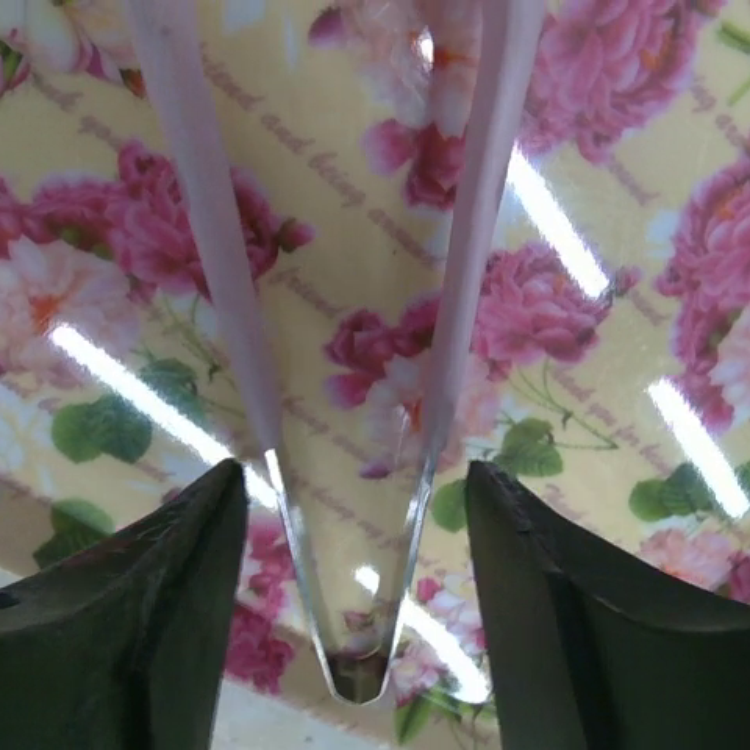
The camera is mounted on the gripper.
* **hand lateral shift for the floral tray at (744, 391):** right by 9.2 centimeters
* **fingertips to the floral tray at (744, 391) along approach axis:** 2.1 centimeters
